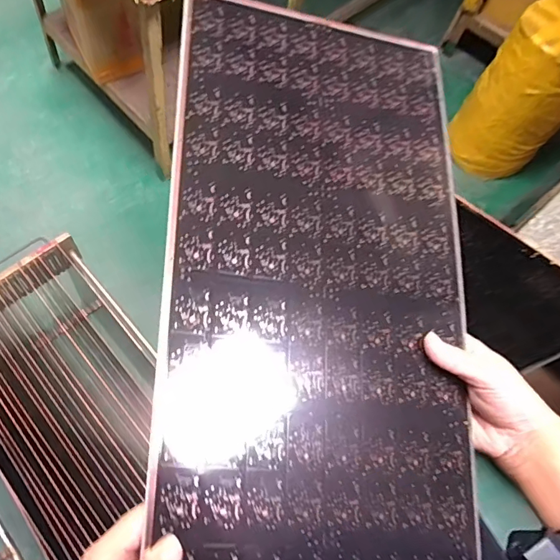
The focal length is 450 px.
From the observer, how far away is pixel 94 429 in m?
0.655

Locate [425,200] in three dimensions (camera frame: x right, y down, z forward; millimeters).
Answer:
(116, -63, 423)

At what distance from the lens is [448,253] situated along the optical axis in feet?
1.359

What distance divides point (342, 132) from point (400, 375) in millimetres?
209

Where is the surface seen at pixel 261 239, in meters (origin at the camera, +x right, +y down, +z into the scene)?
(-0.018, -0.028, 0.350)

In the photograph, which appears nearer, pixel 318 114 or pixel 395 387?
pixel 395 387

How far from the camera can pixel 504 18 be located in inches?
57.30

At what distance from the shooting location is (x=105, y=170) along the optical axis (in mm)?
1144

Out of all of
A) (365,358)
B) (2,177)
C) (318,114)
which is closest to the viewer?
(365,358)

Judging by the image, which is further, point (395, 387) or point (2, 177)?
point (2, 177)

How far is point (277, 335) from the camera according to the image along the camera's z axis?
330 millimetres

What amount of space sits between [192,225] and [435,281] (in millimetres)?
205

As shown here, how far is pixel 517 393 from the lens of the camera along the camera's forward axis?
0.379 metres

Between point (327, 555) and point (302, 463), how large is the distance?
2.45 inches

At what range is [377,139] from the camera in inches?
16.81

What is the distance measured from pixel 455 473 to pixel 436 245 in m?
0.181

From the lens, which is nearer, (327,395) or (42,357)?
(327,395)

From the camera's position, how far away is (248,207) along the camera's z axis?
35.5cm

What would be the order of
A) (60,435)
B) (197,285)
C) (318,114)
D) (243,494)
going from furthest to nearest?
1. (60,435)
2. (318,114)
3. (197,285)
4. (243,494)

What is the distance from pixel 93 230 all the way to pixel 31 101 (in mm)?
461

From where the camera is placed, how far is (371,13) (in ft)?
5.000

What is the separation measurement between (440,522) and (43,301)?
2.299 feet

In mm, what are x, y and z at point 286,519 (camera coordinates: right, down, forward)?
(2, 164, 293)
